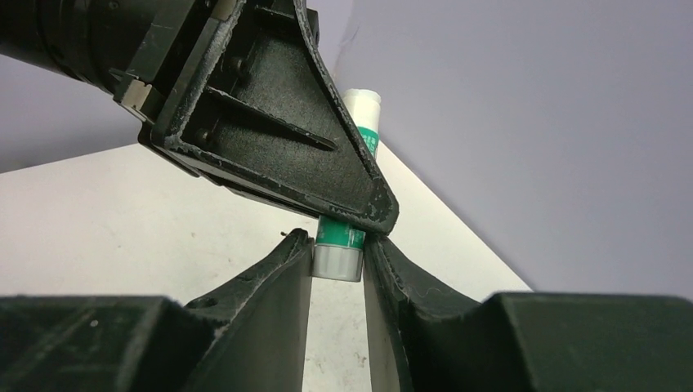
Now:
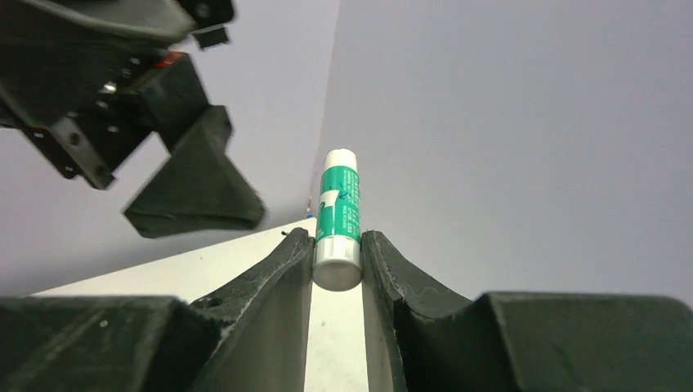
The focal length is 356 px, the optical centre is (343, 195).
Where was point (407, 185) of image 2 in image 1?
[445, 79]
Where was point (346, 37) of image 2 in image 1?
out of view
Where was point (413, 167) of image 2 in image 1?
[456, 58]
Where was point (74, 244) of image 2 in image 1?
[84, 114]
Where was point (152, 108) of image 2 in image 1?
moved
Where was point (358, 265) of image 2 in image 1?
moved
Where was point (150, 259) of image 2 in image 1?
hidden
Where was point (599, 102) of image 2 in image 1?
out of view
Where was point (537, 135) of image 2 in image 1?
[622, 41]
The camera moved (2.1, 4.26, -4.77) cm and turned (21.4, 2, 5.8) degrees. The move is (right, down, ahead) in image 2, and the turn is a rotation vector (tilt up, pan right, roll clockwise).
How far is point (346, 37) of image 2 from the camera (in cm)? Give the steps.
In image 1: out of view, so can't triangulate
Estimated depth: about 77.0 cm
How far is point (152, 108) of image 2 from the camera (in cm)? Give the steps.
In image 1: it moved, so can't triangulate
Estimated depth: about 19.4 cm
